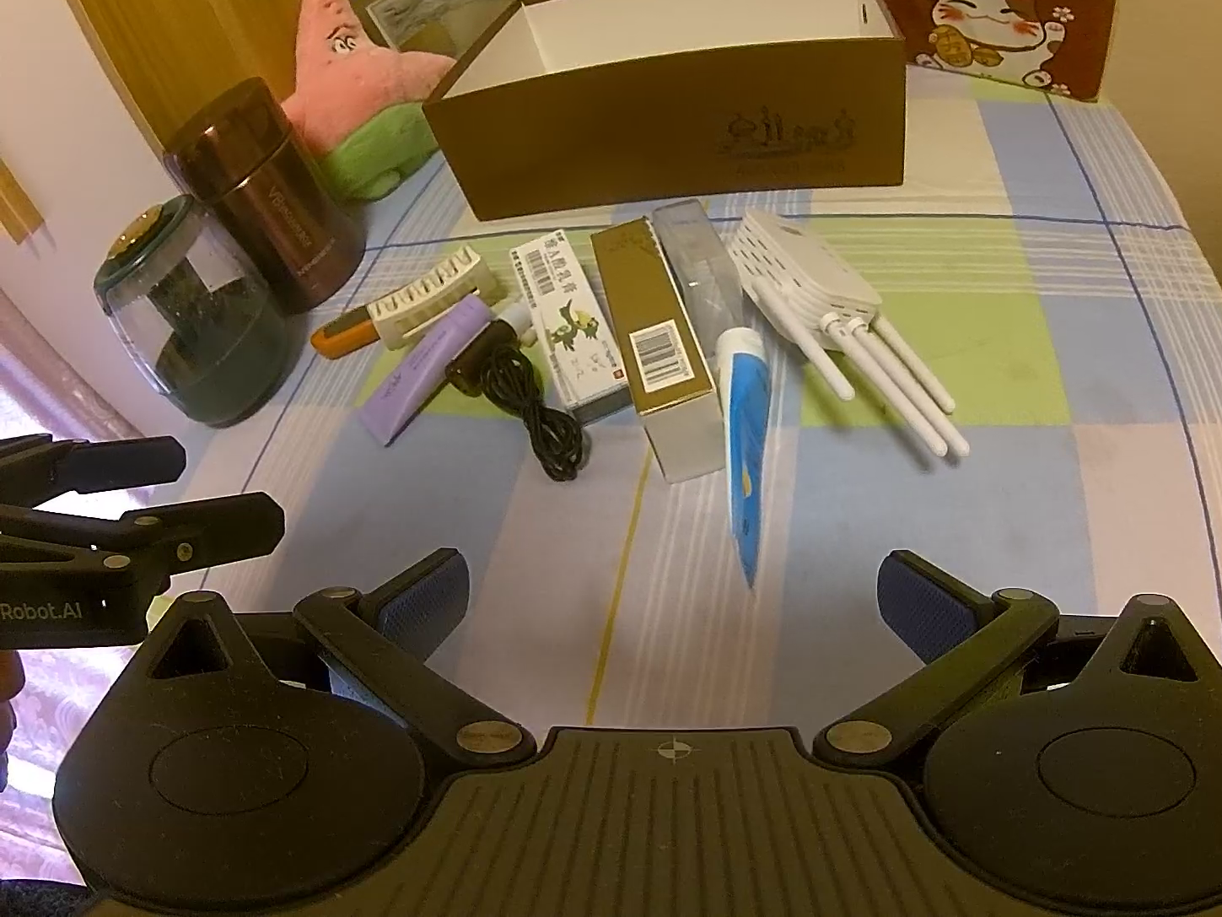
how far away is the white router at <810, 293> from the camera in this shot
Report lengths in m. I'd estimate 0.303 metres.
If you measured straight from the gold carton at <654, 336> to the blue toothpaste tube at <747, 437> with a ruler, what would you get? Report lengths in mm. The distance is about 64 millimetres.
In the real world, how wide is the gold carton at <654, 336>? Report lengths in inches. It's about 1.4 inches across.
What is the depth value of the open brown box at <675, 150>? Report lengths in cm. That's 42.3 centimetres.
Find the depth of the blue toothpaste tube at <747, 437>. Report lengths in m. About 0.293 metres from the camera.
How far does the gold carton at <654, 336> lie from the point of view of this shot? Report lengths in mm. About 298 millimetres.
